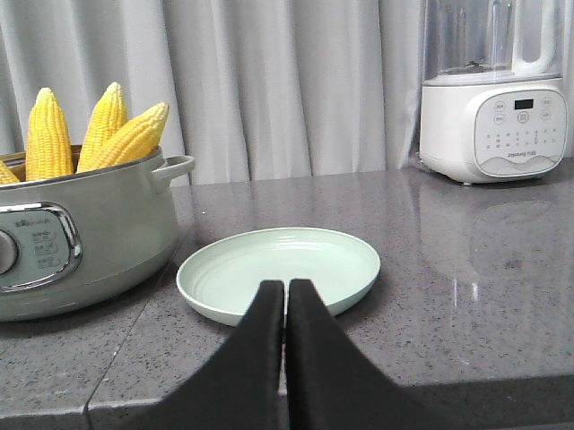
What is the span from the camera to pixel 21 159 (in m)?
0.55

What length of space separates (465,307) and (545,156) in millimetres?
434

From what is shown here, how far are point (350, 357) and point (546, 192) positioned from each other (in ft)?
2.37

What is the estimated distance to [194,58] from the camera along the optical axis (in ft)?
2.82

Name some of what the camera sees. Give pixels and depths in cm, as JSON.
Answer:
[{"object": "green plate", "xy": [280, 265], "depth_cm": 47.9}, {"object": "white blender appliance", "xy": [493, 98], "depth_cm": 67.3}]

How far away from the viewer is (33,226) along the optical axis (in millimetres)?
369

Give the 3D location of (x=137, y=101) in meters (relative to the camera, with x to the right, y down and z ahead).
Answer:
(-0.292, -0.195, 0.869)

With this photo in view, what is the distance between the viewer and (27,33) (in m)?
0.84

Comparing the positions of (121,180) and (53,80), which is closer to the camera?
(121,180)

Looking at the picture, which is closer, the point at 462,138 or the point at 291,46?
the point at 462,138

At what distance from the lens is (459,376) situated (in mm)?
306

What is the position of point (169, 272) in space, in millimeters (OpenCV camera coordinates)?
(-134, 81, 503)

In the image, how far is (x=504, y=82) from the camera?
0.69 meters

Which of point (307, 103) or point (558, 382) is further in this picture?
point (307, 103)

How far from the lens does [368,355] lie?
0.33 metres

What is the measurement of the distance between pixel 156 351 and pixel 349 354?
0.32 meters

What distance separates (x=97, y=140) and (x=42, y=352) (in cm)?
24.9

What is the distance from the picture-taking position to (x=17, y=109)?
35.26 inches
